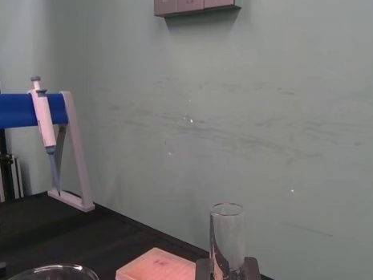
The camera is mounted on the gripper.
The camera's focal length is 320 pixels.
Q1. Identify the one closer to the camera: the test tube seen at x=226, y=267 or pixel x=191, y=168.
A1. test tube seen at x=226, y=267

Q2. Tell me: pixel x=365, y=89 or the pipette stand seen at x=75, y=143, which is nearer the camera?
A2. pixel x=365, y=89

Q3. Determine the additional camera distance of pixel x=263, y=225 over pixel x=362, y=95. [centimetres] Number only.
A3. 19.1

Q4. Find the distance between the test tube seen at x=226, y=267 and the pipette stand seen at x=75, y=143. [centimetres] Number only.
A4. 66.6

